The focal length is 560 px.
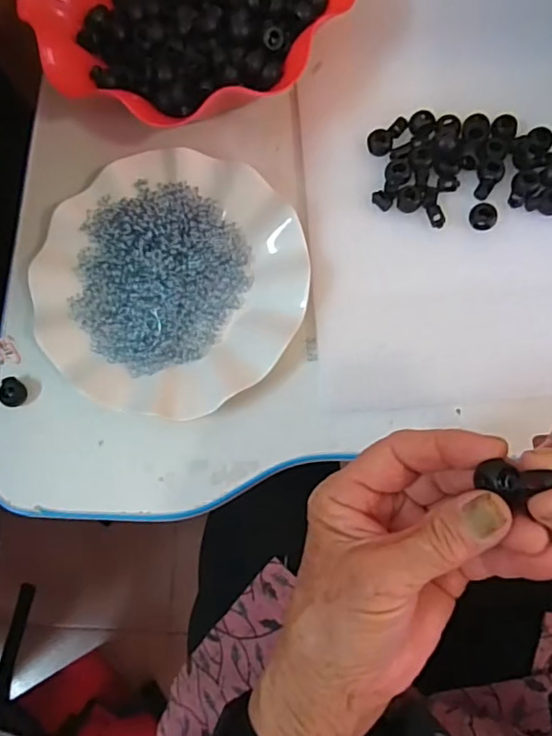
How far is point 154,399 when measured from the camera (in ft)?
1.18

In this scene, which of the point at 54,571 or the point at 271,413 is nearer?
the point at 271,413

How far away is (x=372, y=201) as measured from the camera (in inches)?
15.28

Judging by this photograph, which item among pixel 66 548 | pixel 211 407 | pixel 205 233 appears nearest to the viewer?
pixel 211 407

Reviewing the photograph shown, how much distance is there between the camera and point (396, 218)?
15.10 inches

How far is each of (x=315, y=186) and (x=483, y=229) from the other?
119 mm

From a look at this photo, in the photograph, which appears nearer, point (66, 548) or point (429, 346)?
point (429, 346)

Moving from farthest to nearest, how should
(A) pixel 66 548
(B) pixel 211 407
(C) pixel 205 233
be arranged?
1. (A) pixel 66 548
2. (C) pixel 205 233
3. (B) pixel 211 407

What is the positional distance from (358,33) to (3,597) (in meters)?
1.02

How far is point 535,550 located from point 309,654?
0.326ft

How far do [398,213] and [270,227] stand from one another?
0.288 ft

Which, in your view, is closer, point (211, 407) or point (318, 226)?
point (211, 407)

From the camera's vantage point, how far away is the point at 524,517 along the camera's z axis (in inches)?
8.36

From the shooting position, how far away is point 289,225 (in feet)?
1.26

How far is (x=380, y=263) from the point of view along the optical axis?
14.89 inches

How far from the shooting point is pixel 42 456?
377mm

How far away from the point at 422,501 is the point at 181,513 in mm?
169

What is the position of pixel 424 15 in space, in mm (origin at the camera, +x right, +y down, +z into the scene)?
(112, -267, 427)

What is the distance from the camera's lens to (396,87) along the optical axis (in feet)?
1.35

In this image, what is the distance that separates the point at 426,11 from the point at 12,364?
0.40 metres

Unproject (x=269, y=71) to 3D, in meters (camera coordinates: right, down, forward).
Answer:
(-0.005, -0.200, 0.380)

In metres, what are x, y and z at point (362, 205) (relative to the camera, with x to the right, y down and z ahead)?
(0.060, -0.112, 0.389)

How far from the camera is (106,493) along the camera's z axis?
367 mm
